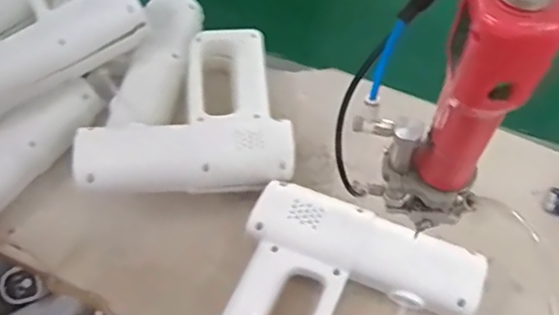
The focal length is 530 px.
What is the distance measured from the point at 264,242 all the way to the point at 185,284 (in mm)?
96

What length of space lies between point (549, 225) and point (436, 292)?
161 mm

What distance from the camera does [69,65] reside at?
56.0 centimetres

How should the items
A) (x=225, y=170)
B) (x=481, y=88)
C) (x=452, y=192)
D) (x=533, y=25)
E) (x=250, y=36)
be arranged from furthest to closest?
(x=250, y=36), (x=225, y=170), (x=452, y=192), (x=481, y=88), (x=533, y=25)

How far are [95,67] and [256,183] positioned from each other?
0.23 m

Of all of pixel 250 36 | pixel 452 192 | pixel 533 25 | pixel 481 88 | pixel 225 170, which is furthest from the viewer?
pixel 250 36

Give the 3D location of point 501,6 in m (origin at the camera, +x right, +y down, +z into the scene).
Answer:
(0.078, -0.053, 0.190)

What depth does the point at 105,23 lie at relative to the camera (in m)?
0.55

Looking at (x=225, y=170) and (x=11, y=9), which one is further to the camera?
(x=11, y=9)

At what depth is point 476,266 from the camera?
47.7 centimetres

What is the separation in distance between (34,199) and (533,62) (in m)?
0.53

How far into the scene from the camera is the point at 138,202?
1.879 ft

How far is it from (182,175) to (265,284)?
0.13 meters

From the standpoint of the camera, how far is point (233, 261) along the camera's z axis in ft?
1.71

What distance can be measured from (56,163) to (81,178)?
128 millimetres

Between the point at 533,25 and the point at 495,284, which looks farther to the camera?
the point at 495,284

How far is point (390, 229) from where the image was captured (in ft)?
1.60

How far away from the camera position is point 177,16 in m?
0.60

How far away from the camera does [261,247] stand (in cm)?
49.4

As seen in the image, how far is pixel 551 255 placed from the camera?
0.53 metres

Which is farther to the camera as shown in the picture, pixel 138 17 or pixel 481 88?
pixel 138 17

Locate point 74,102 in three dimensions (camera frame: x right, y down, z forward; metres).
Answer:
(-0.223, -0.060, 0.574)

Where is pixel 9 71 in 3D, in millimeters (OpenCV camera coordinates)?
(-277, -88, 537)
